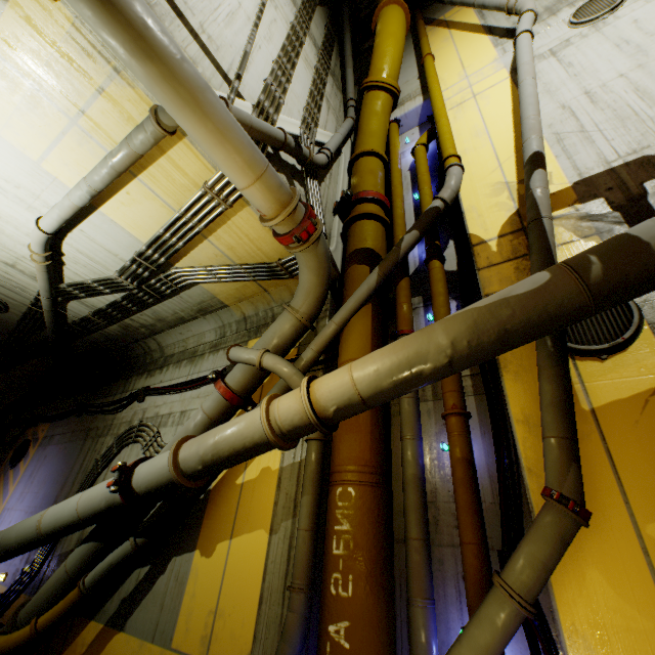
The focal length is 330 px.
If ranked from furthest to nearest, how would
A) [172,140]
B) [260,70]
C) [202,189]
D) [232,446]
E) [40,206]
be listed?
1. [260,70]
2. [40,206]
3. [202,189]
4. [172,140]
5. [232,446]

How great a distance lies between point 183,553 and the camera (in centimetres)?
471

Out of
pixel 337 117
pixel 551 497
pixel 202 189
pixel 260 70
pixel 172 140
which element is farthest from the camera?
pixel 337 117

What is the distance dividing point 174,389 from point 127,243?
3078 millimetres

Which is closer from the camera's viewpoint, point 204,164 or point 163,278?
point 204,164

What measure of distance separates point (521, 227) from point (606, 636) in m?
4.17

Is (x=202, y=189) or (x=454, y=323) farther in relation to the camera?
(x=202, y=189)

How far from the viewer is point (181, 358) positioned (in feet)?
25.0

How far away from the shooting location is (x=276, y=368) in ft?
14.9

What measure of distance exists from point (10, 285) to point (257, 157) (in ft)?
21.9

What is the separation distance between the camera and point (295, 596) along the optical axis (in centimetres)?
333

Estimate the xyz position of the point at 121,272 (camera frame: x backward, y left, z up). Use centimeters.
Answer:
(-597, 376, 100)

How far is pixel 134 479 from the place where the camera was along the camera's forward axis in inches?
165

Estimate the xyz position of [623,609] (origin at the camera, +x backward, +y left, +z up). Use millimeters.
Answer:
(-2332, -2110, -2008)

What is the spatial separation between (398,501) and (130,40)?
531 cm

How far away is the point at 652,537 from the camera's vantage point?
243 cm

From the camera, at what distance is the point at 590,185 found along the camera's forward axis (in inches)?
165

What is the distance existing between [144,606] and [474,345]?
5658 mm

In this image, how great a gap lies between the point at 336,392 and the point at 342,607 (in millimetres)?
1982

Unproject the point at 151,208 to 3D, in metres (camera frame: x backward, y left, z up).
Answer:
(-4.90, 2.63, 1.78)

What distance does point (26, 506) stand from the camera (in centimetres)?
807

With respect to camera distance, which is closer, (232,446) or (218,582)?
(232,446)

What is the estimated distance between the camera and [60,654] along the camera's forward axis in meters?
4.98
